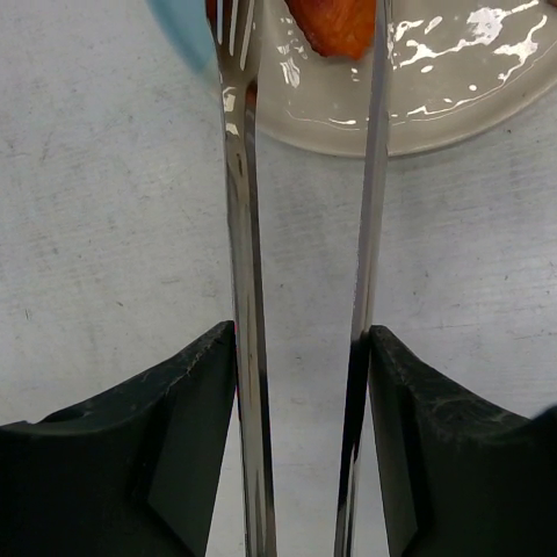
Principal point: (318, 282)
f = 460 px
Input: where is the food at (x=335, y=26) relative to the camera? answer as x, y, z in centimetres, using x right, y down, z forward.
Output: (0.7, -9.7, 17.1)
